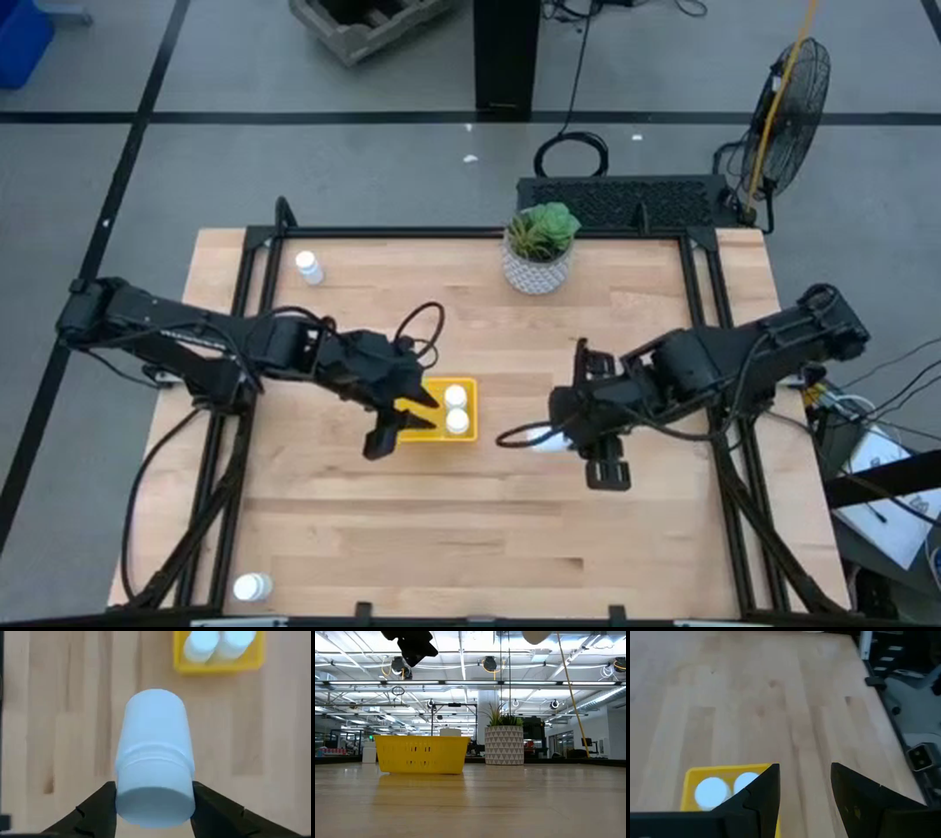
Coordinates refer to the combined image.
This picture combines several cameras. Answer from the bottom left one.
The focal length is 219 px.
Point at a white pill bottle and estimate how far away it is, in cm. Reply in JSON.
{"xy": [156, 766], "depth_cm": 8.9}
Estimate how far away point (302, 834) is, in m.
0.328
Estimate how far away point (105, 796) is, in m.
0.086
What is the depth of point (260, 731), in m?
0.332
